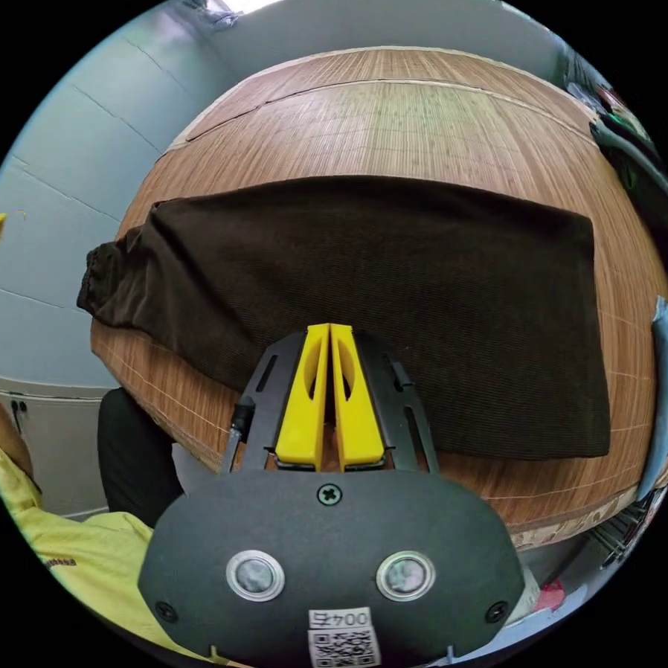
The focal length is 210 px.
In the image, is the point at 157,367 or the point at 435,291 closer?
the point at 435,291

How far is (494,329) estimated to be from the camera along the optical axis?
0.164 m

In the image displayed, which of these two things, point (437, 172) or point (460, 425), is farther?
point (437, 172)

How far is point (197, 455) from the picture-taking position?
0.261 meters

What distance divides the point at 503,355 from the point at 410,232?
0.153 metres

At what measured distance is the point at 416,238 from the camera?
0.194m

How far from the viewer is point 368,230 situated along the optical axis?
205 millimetres

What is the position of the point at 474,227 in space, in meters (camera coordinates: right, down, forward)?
(0.154, -0.116, 0.180)

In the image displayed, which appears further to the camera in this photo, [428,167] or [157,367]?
[157,367]

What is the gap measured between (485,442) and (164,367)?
1.512ft

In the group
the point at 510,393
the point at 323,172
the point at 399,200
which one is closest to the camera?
the point at 510,393

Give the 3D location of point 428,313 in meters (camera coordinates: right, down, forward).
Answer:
(0.088, -0.019, 0.183)

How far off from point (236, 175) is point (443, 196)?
390 mm

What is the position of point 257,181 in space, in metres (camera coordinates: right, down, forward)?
(-0.139, -0.278, 0.302)

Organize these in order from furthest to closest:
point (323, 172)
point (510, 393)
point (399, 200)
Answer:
point (323, 172)
point (399, 200)
point (510, 393)

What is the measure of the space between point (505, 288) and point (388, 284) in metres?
0.123

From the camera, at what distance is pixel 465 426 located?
0.512 feet

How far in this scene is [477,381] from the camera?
0.160 metres

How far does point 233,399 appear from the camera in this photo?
23.5 centimetres

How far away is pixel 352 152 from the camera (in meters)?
0.256

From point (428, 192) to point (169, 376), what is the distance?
17.97 inches

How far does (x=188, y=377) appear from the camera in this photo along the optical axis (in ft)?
0.874

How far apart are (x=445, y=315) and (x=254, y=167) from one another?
0.427 metres
